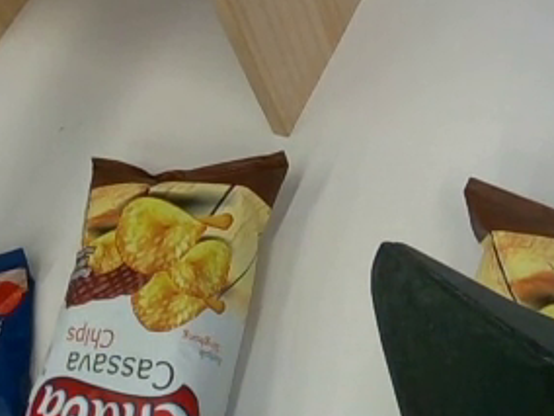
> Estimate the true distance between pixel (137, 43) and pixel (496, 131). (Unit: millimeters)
359 mm
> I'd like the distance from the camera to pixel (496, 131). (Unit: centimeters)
61.3 cm
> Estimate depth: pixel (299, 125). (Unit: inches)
26.1 in
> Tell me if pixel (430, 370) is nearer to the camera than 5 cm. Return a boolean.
false
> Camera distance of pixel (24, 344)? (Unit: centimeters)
61.8 cm
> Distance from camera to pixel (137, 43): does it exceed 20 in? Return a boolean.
true
